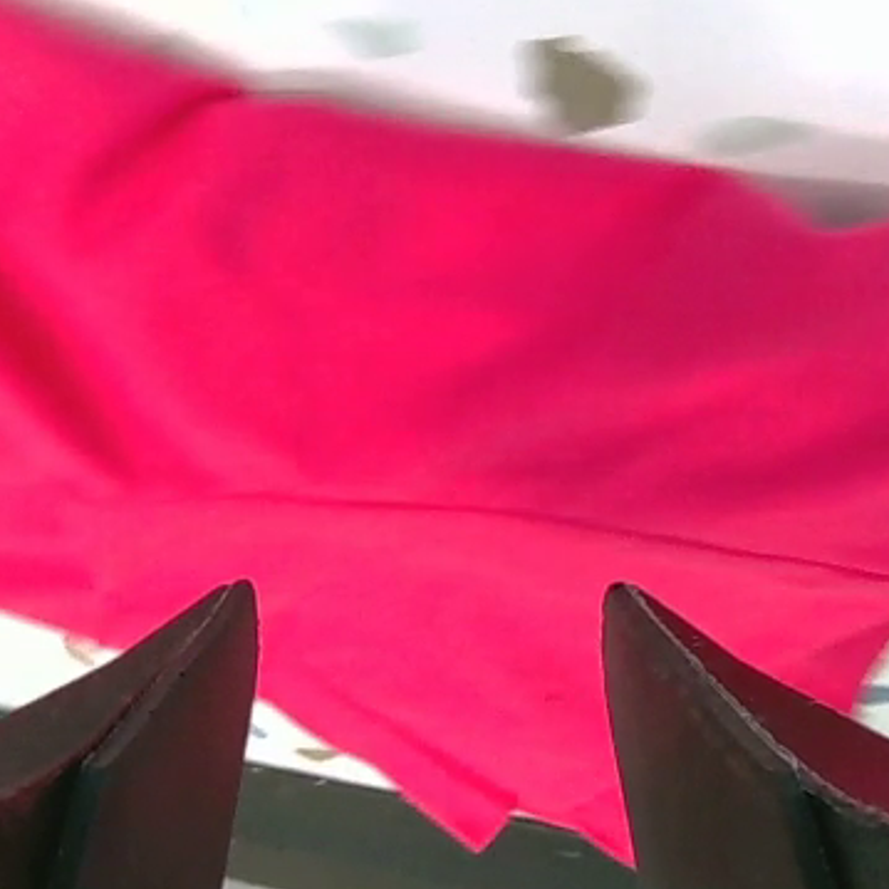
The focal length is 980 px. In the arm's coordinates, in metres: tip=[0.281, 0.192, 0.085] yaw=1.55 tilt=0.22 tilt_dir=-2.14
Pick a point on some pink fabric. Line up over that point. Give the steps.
Pink fabric: pixel (60, 328)
Spot straight below the gripper: (493, 350)
Error right in the picture ~ -0.096 m
Error up in the picture ~ -0.007 m, ignoring height (the point only appears above the landing spot because of the viewpoint)
Picture right, in the arm's axes = (cos(yaw), sin(yaw)) = (cos(1.55), sin(1.55)) = (0.021, 1.000)
Picture up, in the arm's axes = (-sin(yaw), cos(yaw)) = (-1.000, 0.021)
Move = error right * picture right + error up * picture up = -0.096 * (0.021, 1.000) + (-0.007) * (-1.000, 0.021) = (0.005, -0.096) m
Target = tip + move = (0.281, 0.192) + (0.005, -0.096) = (0.286, 0.096) m
Length of the move = sqrt(0.005**2 + (-0.096)**2) = 0.096 m
Lined up to begin with (within 0.02 m)? 0.096 >= 0.02, so no
